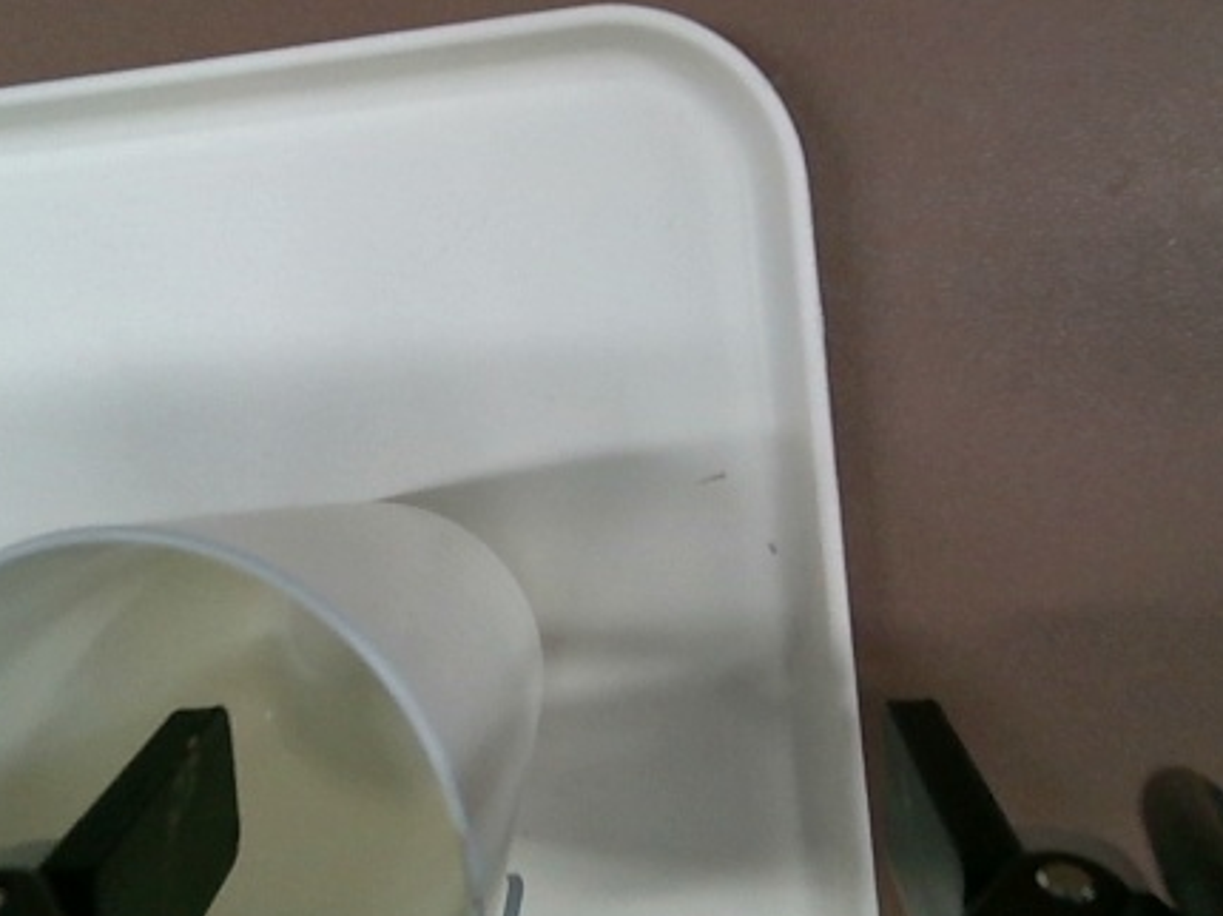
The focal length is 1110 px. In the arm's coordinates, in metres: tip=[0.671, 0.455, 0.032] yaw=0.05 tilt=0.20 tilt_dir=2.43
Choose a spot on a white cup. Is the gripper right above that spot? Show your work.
White cup: at (325, 800)
Going straight down, the gripper lands at: (557, 721)
Gap right in the image ≈ -0.045 m
Gap up in the image ≈ -0.023 m
Image right, in the arm's axes = (cos(yaw), sin(yaw)) = (cos(0.05), sin(0.05)) = (0.999, 0.050)
Image up, in the arm's axes = (-sin(yaw), cos(yaw)) = (-0.050, 0.999)
Move = gap right × image right + gap up × image up = -0.045 × (0.999, 0.050) + (-0.023) × (-0.050, 0.999) = (-0.044, -0.025) m
Target = tip + move = (0.671, 0.455) + (-0.044, -0.025) = (0.627, 0.430) m
Distance to move = √((-0.044)² + (-0.025)²) = 0.051 m
Lined up (within 0.02 m)? 0.051 ≥ 0.02, so no
